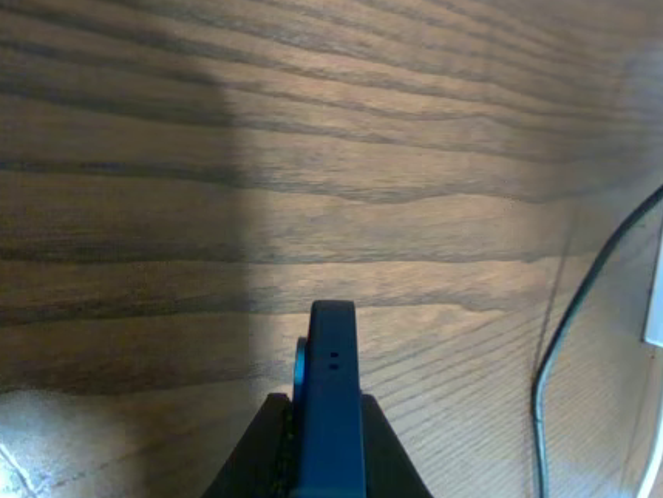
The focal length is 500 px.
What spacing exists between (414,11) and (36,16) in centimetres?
10.0

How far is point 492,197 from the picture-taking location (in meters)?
0.191

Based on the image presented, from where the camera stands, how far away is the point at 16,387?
92 millimetres

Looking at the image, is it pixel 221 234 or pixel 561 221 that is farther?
pixel 561 221

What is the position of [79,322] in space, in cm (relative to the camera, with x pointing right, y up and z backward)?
(-4.9, -1.4, -9.8)

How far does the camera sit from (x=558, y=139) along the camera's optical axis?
0.715 ft

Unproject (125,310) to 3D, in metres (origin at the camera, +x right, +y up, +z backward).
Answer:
(-0.043, -0.013, -0.103)

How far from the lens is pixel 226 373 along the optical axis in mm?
124

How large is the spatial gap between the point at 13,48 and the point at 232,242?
0.185 ft

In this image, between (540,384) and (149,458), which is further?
(540,384)

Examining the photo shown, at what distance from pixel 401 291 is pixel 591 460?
25.8cm

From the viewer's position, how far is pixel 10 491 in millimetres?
95

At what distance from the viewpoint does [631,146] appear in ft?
0.915

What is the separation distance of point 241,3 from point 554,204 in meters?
0.173

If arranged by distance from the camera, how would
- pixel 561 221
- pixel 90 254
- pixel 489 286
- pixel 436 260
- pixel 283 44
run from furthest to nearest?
pixel 561 221, pixel 489 286, pixel 436 260, pixel 283 44, pixel 90 254

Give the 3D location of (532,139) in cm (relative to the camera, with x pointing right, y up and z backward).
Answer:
(8.1, 4.4, -20.2)

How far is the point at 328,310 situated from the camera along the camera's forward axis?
82 millimetres

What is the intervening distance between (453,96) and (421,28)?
26 mm

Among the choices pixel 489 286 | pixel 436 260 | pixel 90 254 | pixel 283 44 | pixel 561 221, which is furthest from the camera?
pixel 561 221

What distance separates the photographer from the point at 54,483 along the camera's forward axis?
100 mm

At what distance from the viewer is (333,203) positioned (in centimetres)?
13.7

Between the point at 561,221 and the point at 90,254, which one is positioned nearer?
the point at 90,254

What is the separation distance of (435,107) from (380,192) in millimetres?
34
